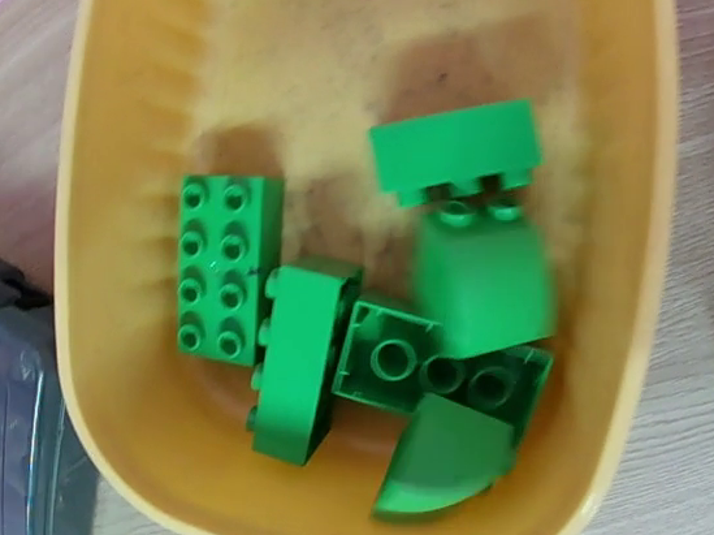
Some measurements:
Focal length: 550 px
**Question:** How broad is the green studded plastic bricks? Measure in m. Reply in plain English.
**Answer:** I'd estimate 0.022 meters.

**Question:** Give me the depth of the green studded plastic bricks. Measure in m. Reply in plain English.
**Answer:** The camera is 0.166 meters from the green studded plastic bricks.

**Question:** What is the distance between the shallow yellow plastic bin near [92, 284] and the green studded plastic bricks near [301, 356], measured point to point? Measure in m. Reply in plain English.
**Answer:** Close to 0.069 meters.

